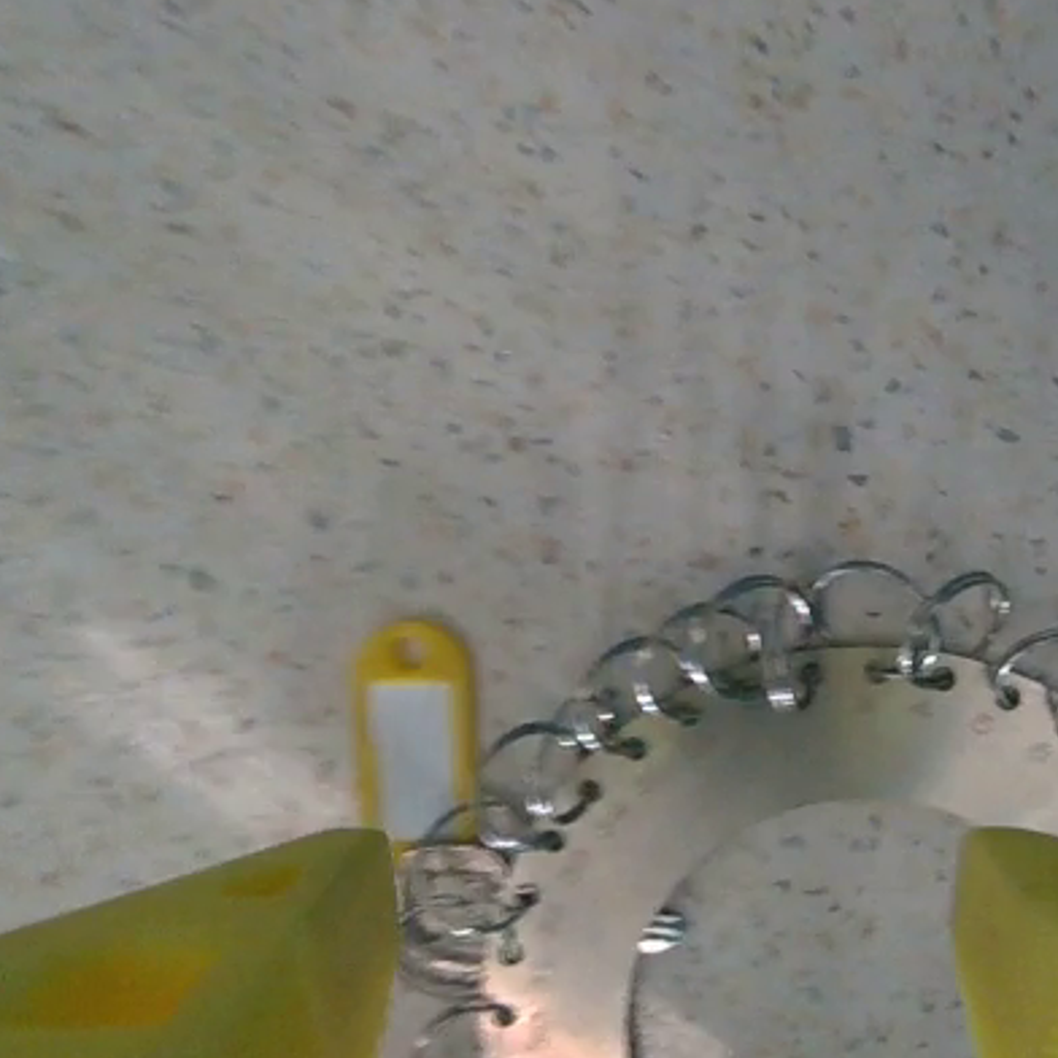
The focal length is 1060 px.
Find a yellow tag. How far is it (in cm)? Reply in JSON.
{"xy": [416, 716], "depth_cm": 19.7}
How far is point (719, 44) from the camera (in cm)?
18.7
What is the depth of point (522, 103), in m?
0.191
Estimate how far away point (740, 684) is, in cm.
19.0
